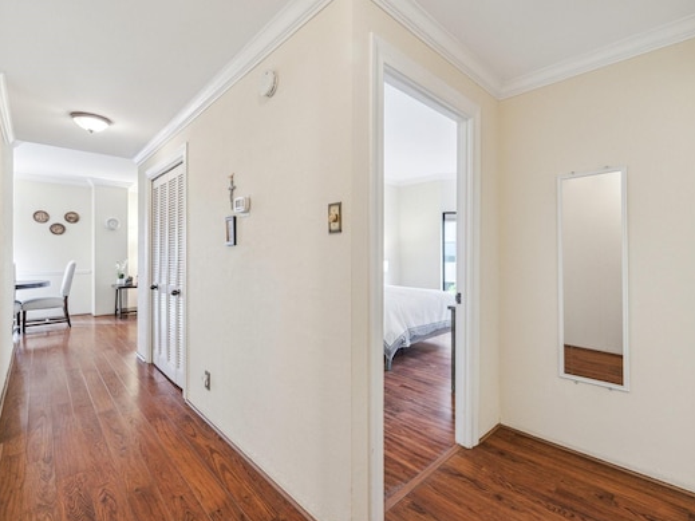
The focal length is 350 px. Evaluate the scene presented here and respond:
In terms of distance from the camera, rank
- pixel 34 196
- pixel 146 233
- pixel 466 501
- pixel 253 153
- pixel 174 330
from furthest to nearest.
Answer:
pixel 34 196 → pixel 146 233 → pixel 174 330 → pixel 253 153 → pixel 466 501

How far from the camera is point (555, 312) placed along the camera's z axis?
86.9 inches

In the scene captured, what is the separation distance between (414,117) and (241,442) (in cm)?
321

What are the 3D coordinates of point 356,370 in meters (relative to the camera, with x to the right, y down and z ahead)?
(0.04, 0.45, 1.46)

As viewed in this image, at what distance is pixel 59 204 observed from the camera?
22.1 ft

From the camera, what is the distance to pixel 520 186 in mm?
2361

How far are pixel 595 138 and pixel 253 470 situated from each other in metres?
2.77

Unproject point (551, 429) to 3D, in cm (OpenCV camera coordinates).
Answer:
(131, 108, 221)

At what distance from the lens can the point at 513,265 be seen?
240 cm

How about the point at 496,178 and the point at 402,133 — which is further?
the point at 402,133

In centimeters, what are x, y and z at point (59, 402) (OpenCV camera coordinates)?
(-235, 116, 299)

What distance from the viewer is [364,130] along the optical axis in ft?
4.86

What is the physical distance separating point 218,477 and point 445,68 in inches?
102

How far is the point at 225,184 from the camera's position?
94.6 inches

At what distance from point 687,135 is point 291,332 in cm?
224

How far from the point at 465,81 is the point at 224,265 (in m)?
1.91

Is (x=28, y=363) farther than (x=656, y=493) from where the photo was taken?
Yes

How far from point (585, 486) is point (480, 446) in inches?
22.8

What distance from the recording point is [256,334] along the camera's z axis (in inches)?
80.8

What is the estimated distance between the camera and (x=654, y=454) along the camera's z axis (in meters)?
1.82

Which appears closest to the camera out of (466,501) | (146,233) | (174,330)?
(466,501)

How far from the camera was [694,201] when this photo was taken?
1.71 metres

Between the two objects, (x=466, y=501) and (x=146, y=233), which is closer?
(x=466, y=501)
